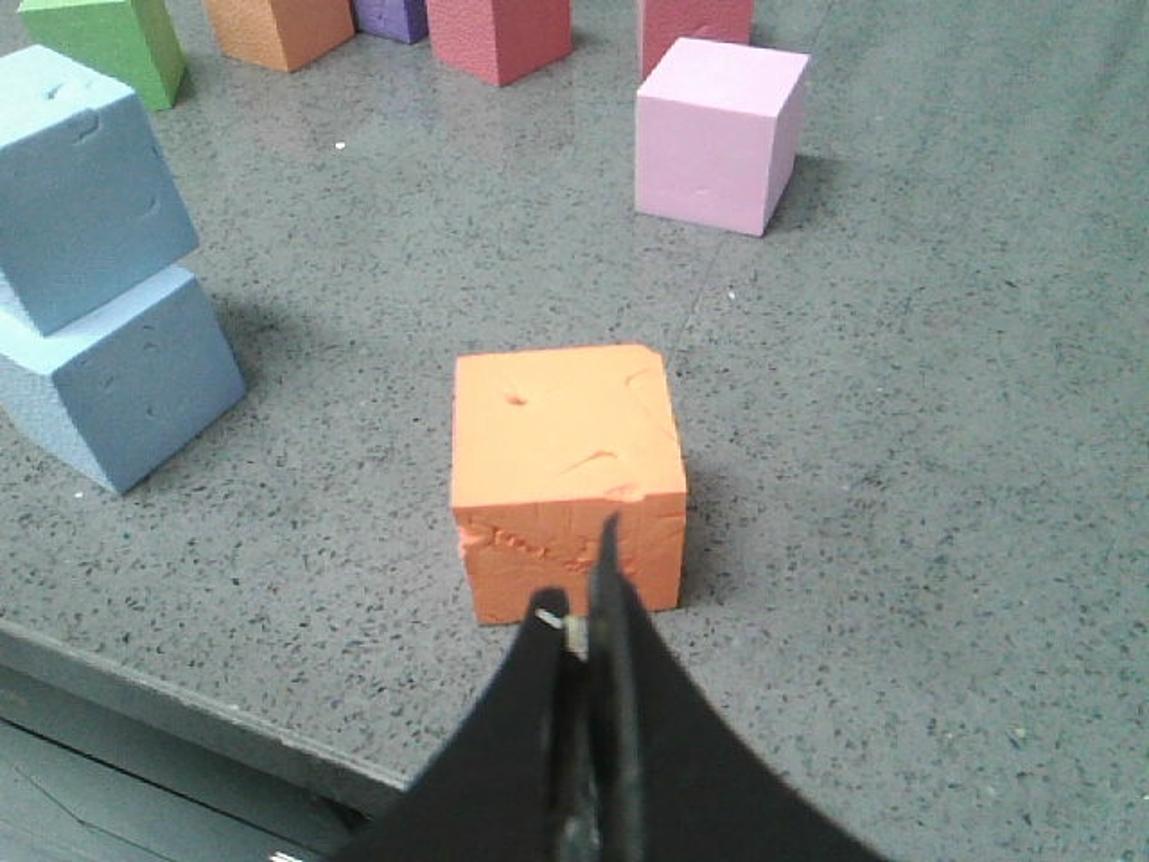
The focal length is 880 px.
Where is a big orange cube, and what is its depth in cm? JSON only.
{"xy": [564, 431], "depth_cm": 24.8}
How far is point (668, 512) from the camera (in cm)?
23.8
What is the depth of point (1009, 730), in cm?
24.5
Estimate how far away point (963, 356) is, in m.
0.349
